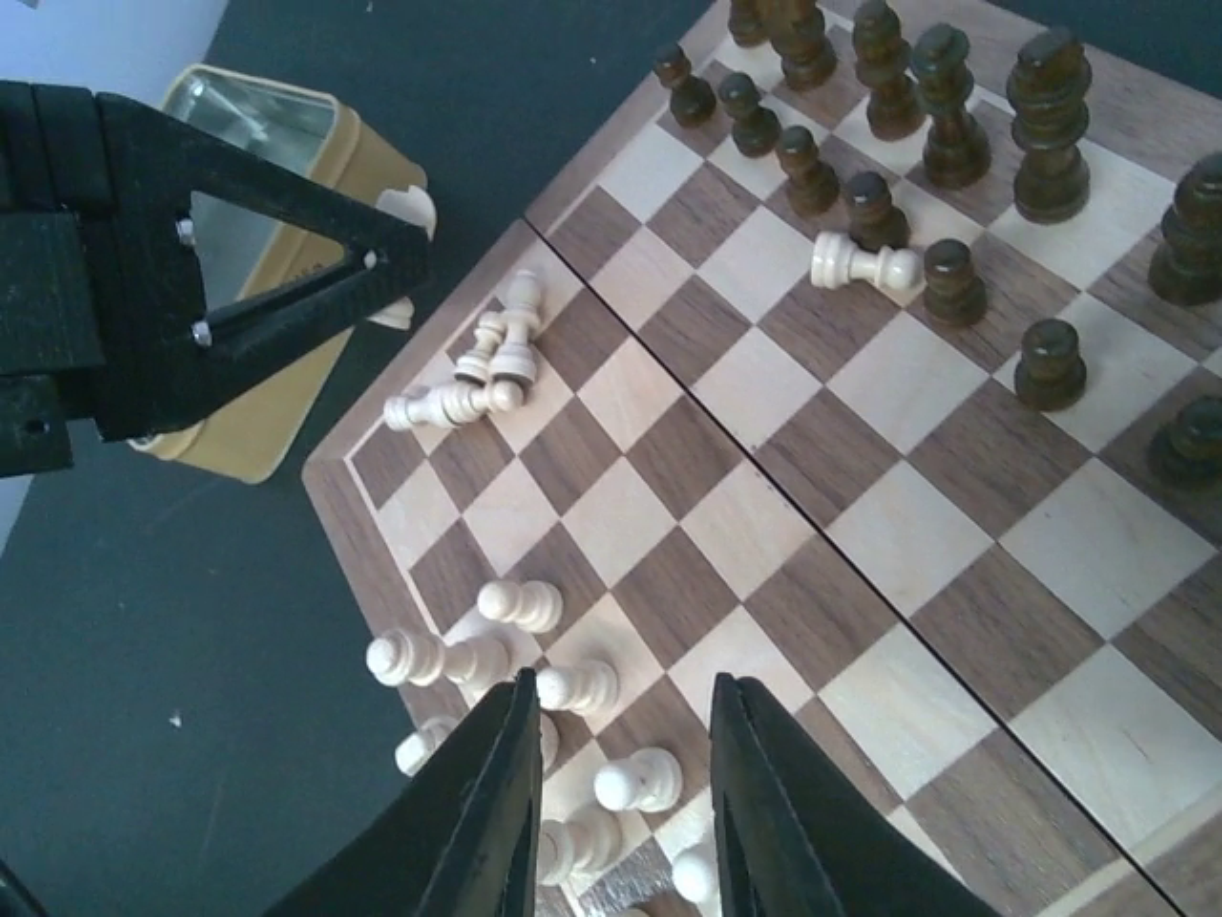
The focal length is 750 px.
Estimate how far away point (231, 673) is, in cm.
34.2
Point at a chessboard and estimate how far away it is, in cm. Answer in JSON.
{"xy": [766, 476], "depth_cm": 21.2}
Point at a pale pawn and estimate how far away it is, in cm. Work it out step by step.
Position in the image: (642, 782)
Edge pixels: (638, 751), (638, 809)
Size in the image = 809 − 751 = 58 px
Real size ≈ 1.4 cm
Distance = focal length × real size / size in the image = 750 × 1.4 / 58 = 18.1 cm
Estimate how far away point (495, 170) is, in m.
0.347
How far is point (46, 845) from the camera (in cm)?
37.7
